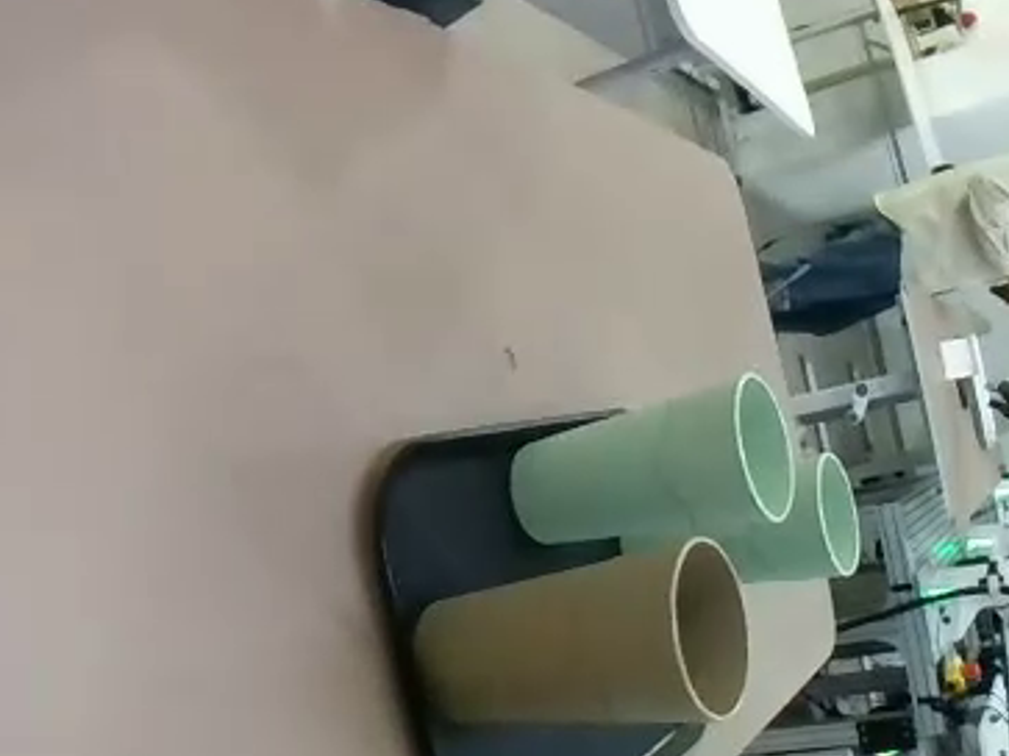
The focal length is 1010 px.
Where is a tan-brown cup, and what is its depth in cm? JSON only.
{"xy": [632, 637], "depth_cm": 43.8}
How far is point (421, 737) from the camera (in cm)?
50.7
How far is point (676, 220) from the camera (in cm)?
94.9
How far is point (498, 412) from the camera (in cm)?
62.9
